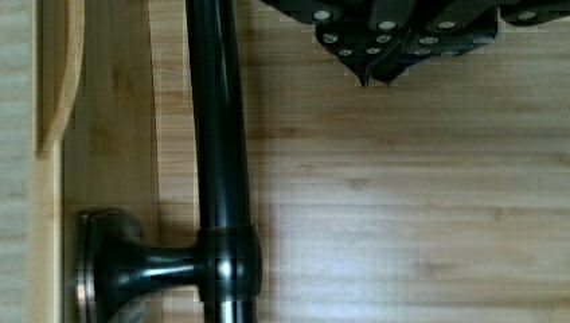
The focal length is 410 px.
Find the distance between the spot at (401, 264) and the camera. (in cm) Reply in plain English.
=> As far as I can tell, the spot at (401, 264) is 22.1cm from the camera.
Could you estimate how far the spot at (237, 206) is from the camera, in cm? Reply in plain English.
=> The camera sees the spot at (237, 206) at a depth of 17.4cm.
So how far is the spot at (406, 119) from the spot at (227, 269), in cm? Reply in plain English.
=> In the real scene, the spot at (406, 119) and the spot at (227, 269) are separated by 13.0cm, point to point.
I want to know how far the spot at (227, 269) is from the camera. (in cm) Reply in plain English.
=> The spot at (227, 269) sits 16.6cm from the camera.
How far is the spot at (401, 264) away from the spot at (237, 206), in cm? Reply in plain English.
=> Taking depth into account, the spot at (401, 264) and the spot at (237, 206) are 10.0cm apart.
